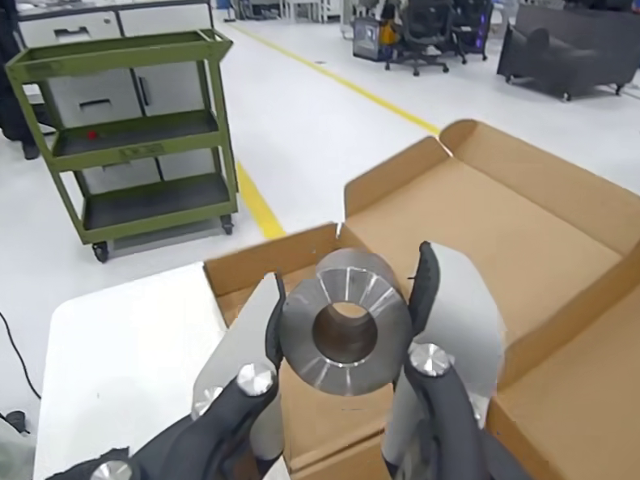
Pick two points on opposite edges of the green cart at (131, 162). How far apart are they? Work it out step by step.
Actual span ≈ 74.1 cm
Edge pixels: (117, 38), (140, 233)
Span in pixels = √((140 − 117)² + (233 − 38)²) = 196 px
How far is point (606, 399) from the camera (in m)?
0.308
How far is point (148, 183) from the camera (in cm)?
179.6
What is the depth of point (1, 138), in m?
2.691
